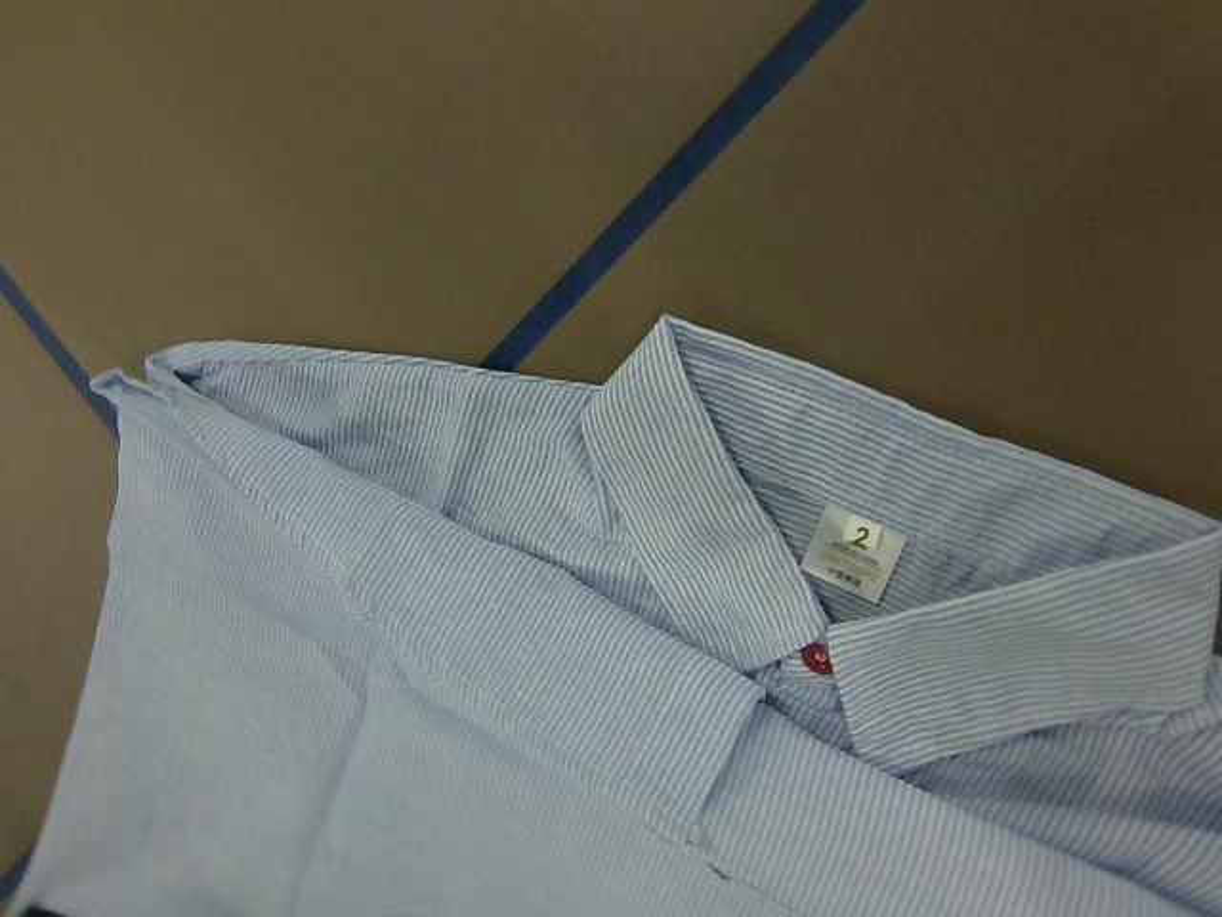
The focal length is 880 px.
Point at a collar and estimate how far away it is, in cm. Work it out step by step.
Position in the image: (1089, 621)
Opposite edges: (840, 695), (944, 420)
Span in the image = √((944 − 840)² + (695 − 420)²) = 294 px
Real span ≈ 8.9 cm
Distance = focal length × real span / span in the image = 880 × 8.9 / 294 = 26.6 cm
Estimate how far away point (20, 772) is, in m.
0.466
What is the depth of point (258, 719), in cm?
37.4
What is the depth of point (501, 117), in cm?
28.9
